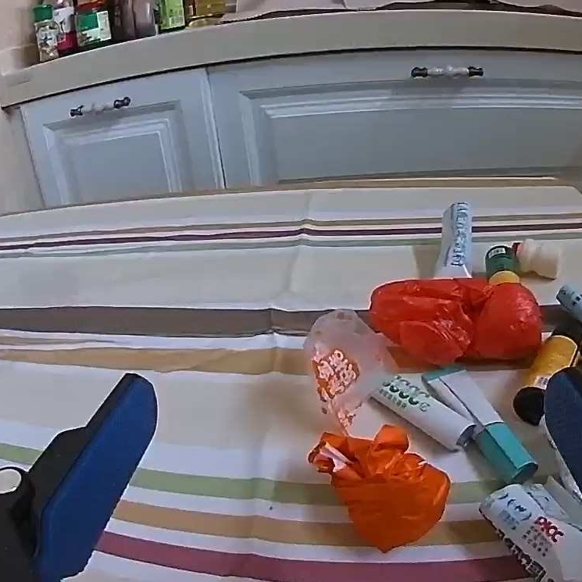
Prompt: the depth at the printed white wrapper at pixel x=565, y=558? Use cm.
Response: about 13.4 centimeters

Prompt: Measure the width of the larger red bag at pixel x=460, y=318 from the image. Use cm.
Response: about 4.6 centimeters

Prompt: Next: the larger red bag at pixel x=460, y=318 or the small orange bag at pixel x=390, y=490, which is closer to the camera?
Response: the small orange bag

